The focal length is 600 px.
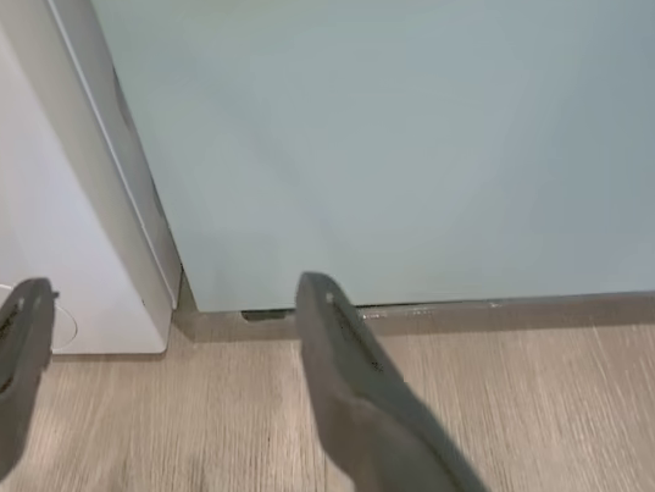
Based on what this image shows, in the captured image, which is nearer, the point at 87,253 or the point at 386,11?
the point at 386,11

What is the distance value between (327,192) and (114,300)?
17.2 cm

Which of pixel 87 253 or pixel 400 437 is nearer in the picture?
pixel 400 437

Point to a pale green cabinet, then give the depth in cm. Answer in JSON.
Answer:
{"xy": [488, 3], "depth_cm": 23.3}

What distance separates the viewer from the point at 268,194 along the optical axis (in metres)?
0.31

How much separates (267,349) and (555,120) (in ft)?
0.94

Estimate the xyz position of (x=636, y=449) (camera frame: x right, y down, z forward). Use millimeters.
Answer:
(195, 132, 459)

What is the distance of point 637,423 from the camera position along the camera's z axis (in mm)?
470

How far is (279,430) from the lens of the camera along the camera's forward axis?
45.4cm

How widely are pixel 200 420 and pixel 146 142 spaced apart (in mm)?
260

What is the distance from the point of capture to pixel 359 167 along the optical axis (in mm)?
301

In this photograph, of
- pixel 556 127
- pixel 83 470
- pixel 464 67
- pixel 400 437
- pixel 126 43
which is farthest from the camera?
pixel 83 470

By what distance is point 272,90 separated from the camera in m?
0.25

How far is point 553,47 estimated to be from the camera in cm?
25.5

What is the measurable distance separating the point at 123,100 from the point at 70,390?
0.978 feet

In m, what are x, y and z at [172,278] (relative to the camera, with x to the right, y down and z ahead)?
(-0.115, 0.027, 0.441)

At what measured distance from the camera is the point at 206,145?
27.5 cm

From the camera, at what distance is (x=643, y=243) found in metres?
0.38
